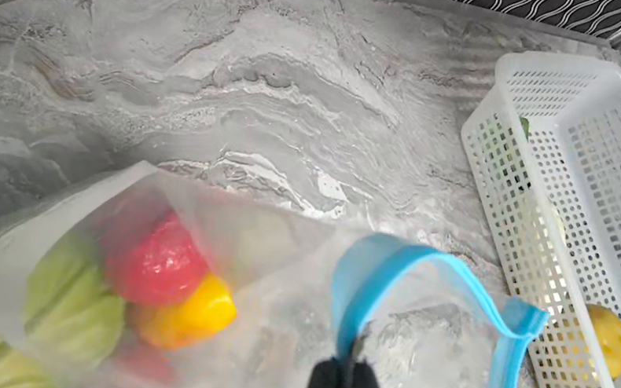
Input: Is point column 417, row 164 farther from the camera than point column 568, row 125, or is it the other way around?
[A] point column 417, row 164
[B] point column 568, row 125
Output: B
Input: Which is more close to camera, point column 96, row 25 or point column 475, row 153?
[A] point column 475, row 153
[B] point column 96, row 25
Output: B
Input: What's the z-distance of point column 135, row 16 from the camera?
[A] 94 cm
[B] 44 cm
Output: B
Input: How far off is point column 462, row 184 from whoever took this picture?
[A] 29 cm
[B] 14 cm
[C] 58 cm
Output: C
